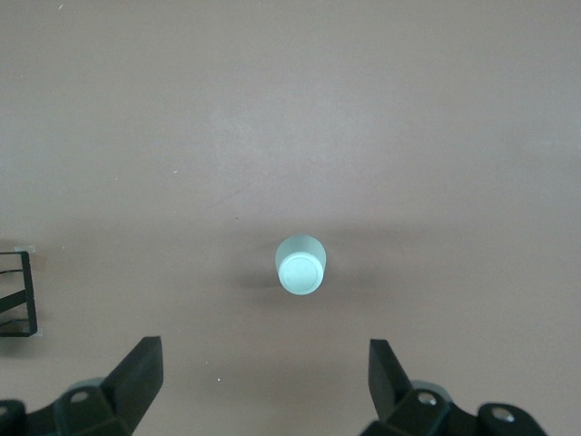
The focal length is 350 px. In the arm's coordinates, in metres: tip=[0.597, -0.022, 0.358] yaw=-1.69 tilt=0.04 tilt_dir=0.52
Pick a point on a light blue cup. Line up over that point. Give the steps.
Light blue cup: at (301, 256)
Going straight down, the gripper lands at: (288, 241)
Error right in the picture: about 0.017 m
Error up in the picture: about -0.010 m
Picture right, in the arm's axes = (cos(yaw), sin(yaw)) = (cos(-1.69), sin(-1.69)) = (-0.119, -0.993)
Picture up, in the arm's axes = (-sin(yaw), cos(yaw)) = (0.993, -0.119)
Move = error right * picture right + error up * picture up = 0.017 * (-0.119, -0.993) + (-0.010) * (0.993, -0.119) = (-0.012, -0.016) m
New position = tip + move = (0.597, -0.022) + (-0.012, -0.016) = (0.585, -0.038) m
Distance to move = sqrt((-0.012)^2 + (-0.016)^2) = 0.02000 m
Lined up to begin with (within 0.02 m)? 0.02000 >= 0.02, so no
